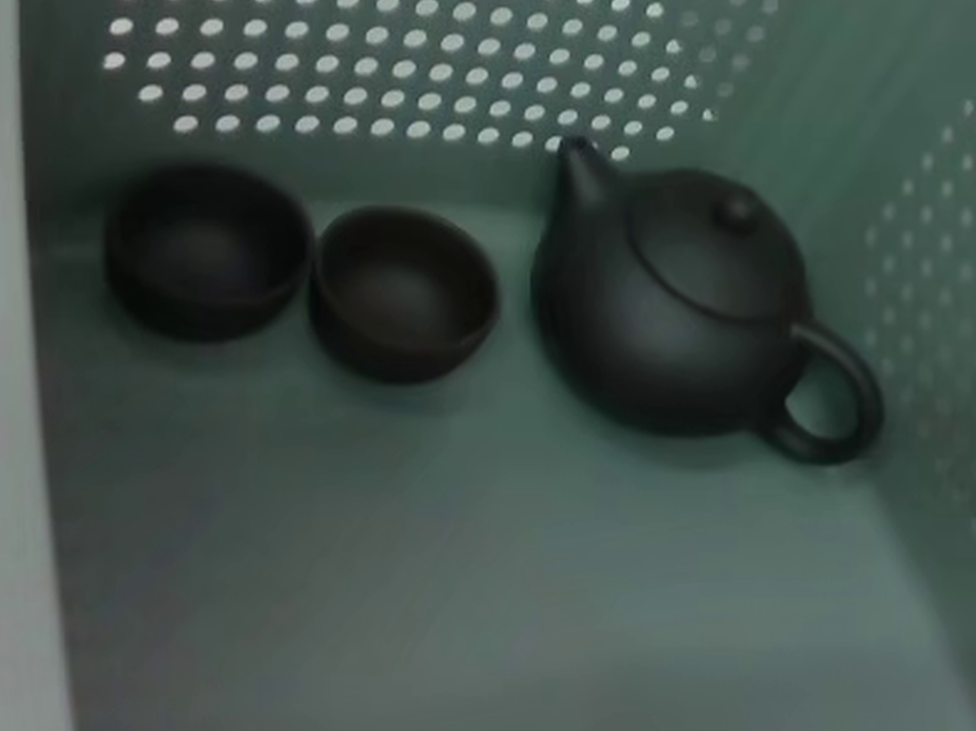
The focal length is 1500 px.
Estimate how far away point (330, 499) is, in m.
0.35
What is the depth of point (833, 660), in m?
0.38
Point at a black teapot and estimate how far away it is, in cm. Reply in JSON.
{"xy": [679, 306], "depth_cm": 38.6}
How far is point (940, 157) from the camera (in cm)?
41.0
